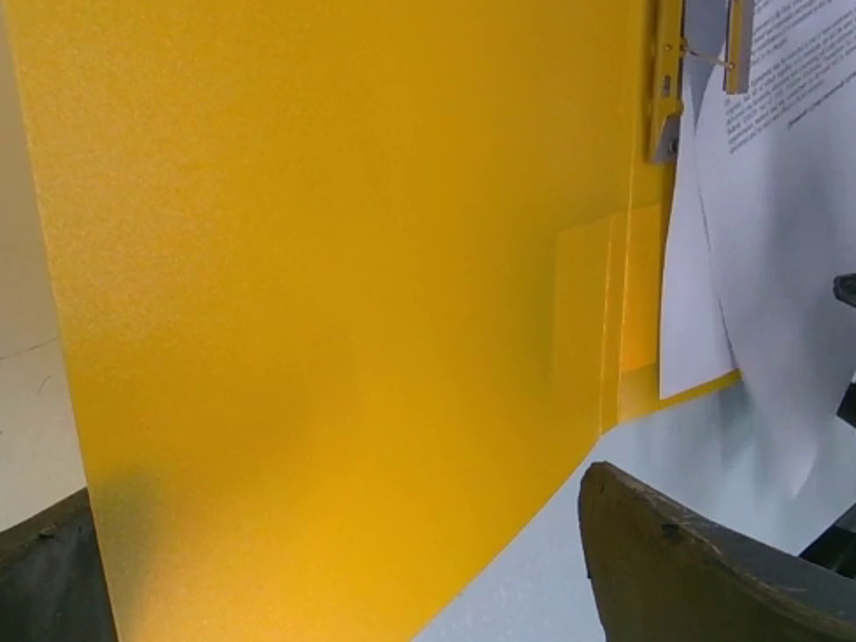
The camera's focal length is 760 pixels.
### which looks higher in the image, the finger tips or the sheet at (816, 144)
The sheet at (816, 144) is higher in the image.

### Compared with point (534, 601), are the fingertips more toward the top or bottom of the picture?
The fingertips are nearer the top of the picture than point (534, 601).

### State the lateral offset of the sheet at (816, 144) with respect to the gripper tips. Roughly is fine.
For the sheet at (816, 144): 224 millimeters to the right.

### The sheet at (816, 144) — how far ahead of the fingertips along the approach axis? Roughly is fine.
248 millimeters.

